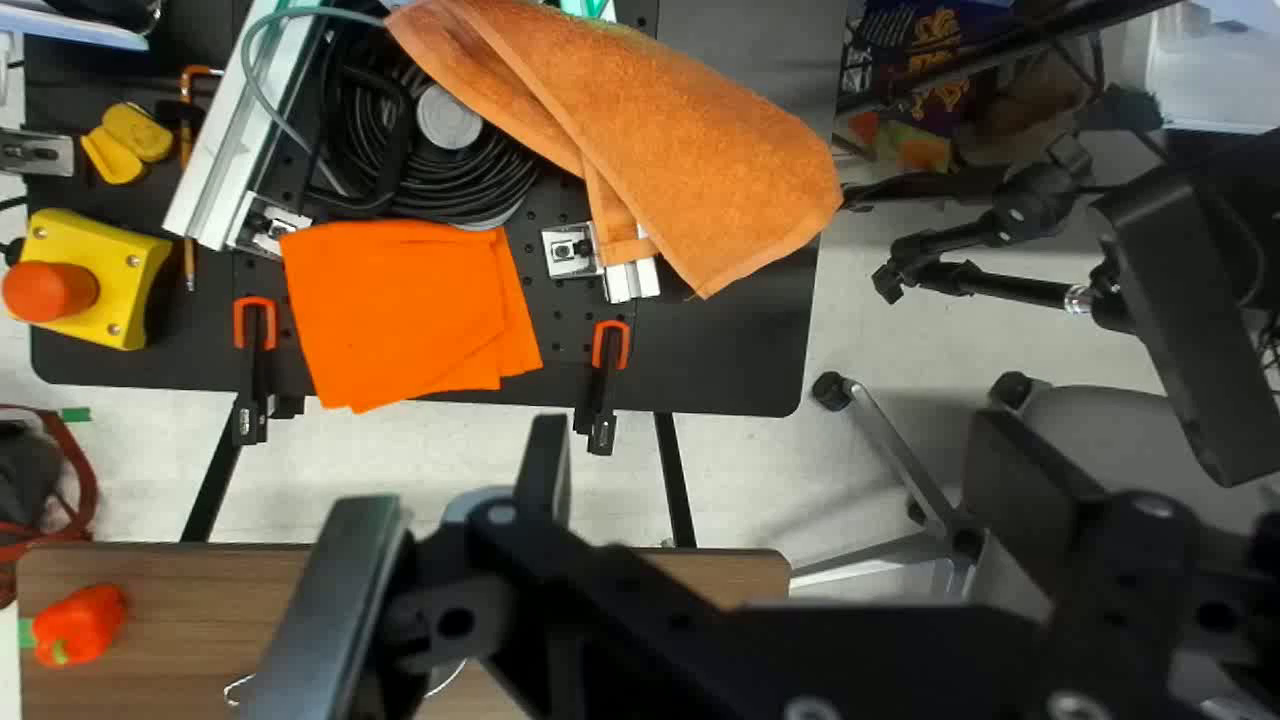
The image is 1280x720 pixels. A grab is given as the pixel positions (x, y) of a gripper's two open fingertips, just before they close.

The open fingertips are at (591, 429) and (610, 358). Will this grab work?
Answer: No

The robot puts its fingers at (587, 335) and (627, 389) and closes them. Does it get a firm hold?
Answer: No

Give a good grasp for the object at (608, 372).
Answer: [[575, 381], [628, 386]]

